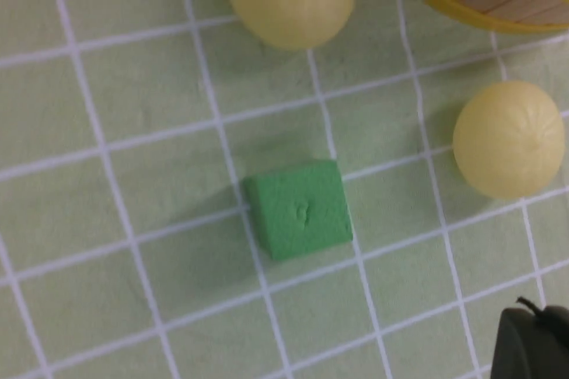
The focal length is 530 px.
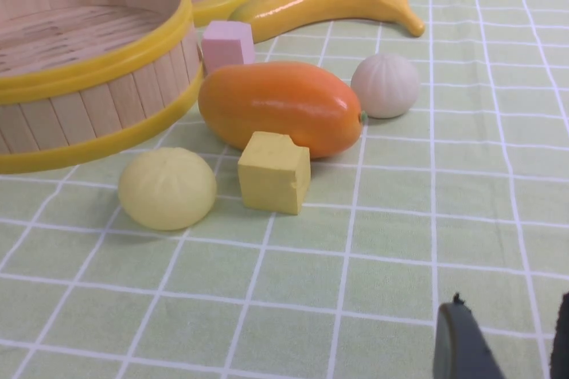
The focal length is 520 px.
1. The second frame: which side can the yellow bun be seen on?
left
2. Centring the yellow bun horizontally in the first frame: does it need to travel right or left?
left
